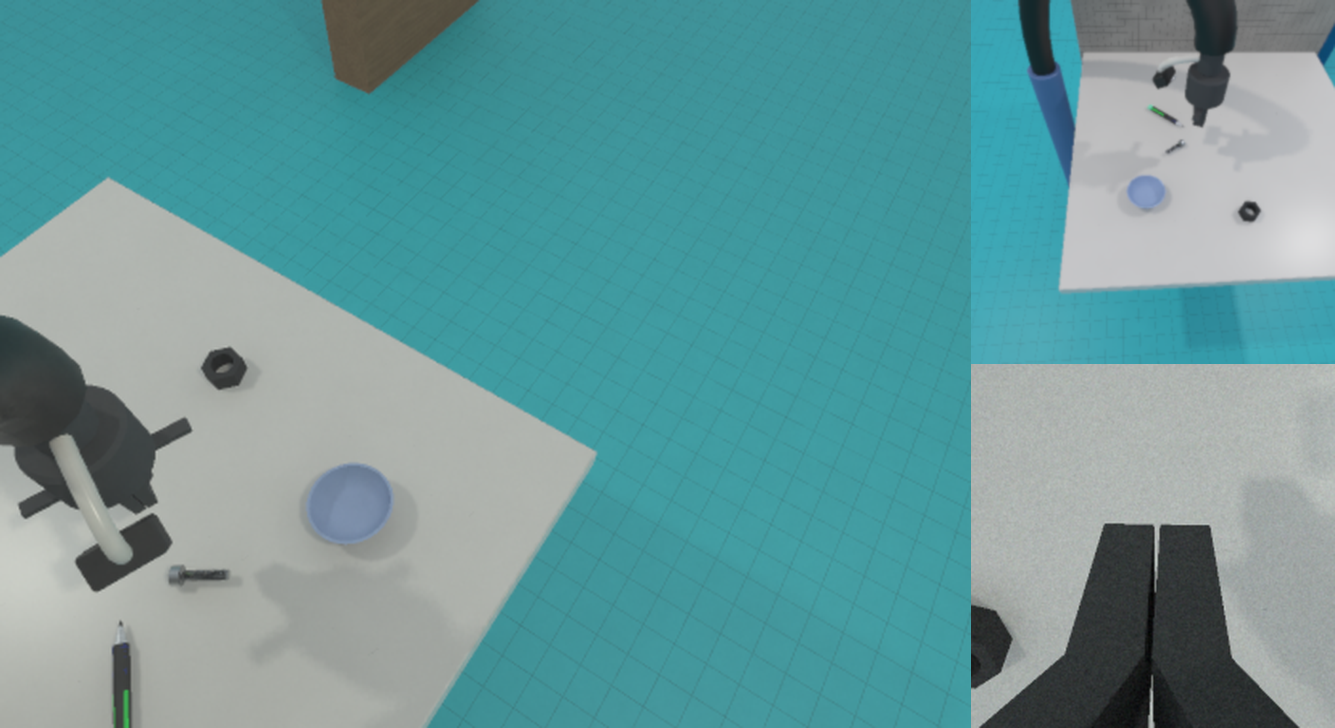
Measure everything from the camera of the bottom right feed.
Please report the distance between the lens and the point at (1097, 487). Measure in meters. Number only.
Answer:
0.232
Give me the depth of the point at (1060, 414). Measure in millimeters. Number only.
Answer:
210
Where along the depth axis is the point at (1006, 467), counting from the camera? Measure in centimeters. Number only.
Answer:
22.9
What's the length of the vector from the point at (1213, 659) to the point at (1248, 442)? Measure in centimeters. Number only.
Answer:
14.4
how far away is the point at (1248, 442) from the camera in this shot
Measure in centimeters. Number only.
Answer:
21.1
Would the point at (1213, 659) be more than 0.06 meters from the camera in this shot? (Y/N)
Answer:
Y
